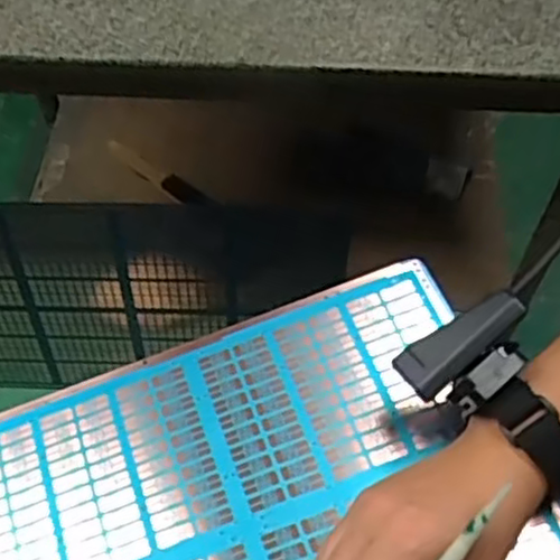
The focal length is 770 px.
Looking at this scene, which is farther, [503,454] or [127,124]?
[127,124]

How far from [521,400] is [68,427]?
0.266 metres

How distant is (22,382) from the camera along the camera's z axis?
0.990 m

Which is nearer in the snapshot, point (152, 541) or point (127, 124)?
point (152, 541)

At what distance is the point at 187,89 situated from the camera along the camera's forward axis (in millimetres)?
619

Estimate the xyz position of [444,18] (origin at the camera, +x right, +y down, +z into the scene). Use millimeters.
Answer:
(129, -207, 621)

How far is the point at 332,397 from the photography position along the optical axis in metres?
0.474

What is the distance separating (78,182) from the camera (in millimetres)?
985

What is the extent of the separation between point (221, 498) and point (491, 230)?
0.702 meters

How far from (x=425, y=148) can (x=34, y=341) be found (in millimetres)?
554

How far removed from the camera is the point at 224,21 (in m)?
0.618

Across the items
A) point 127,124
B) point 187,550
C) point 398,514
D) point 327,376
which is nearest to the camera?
point 398,514

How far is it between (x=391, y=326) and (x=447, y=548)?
0.166 meters

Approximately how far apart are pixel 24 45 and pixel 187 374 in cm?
30.5

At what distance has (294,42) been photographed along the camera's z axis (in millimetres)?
605

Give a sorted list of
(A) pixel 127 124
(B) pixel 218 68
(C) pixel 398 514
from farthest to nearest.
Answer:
1. (A) pixel 127 124
2. (B) pixel 218 68
3. (C) pixel 398 514

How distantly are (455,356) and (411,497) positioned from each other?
7.4cm

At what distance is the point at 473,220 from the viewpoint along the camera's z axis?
40.78 inches

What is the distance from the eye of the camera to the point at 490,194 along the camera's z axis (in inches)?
41.03

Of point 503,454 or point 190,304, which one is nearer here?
point 503,454

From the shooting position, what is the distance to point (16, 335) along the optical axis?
0.921 meters

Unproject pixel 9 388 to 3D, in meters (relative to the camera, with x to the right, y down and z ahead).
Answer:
(-0.356, 0.142, 0.989)

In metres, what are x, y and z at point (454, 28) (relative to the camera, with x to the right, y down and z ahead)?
(0.135, -0.196, 0.612)
